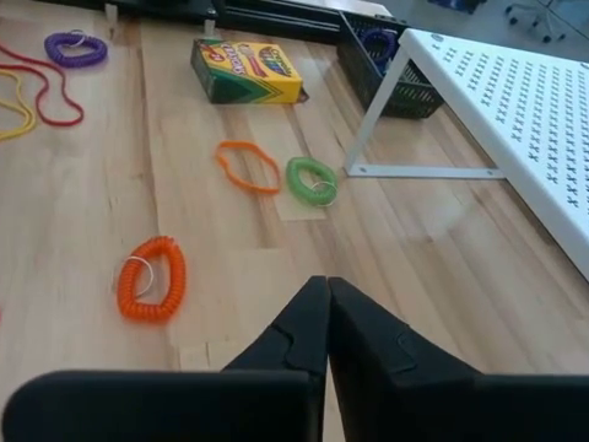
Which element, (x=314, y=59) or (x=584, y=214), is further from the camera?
(x=314, y=59)

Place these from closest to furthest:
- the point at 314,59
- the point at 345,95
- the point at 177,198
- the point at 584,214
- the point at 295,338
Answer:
the point at 295,338 → the point at 584,214 → the point at 177,198 → the point at 345,95 → the point at 314,59

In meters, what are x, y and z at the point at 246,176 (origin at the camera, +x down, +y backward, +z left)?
(-0.038, -0.338, 0.041)

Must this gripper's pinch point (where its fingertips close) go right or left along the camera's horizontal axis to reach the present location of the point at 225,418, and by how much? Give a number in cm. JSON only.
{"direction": "left", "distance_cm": 1.7}

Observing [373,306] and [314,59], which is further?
[314,59]

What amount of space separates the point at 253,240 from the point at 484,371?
19.1cm

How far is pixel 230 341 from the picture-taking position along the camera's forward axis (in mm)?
243

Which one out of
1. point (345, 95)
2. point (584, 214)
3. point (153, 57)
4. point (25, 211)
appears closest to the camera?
point (584, 214)

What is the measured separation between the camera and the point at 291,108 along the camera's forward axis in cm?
42.3

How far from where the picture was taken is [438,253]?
34.6 centimetres

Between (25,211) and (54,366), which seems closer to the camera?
(54,366)

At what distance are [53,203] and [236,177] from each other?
0.134 m

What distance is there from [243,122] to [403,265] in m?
0.200

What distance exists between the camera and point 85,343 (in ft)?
0.717

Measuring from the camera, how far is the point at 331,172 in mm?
360

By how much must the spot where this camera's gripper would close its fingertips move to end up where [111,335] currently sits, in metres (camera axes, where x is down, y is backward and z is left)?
(0.046, -0.116, 0.115)

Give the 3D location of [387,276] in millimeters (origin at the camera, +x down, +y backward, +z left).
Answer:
(44, -313, -73)

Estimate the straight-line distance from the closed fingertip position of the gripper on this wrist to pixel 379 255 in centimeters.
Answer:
22.3

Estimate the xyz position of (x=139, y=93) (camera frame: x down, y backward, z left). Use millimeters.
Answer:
(-117, -367, 144)

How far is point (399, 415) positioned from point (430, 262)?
0.301 meters

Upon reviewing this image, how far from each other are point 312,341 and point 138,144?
301 mm

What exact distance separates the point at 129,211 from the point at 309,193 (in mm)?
142

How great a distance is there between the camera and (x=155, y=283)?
0.827 ft

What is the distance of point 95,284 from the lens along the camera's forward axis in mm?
241

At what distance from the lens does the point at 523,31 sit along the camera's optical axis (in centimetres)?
359.7

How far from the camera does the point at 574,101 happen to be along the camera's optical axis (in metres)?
0.288

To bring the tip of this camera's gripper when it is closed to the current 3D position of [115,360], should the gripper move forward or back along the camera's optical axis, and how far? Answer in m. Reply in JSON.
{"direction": "forward", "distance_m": 0.108}
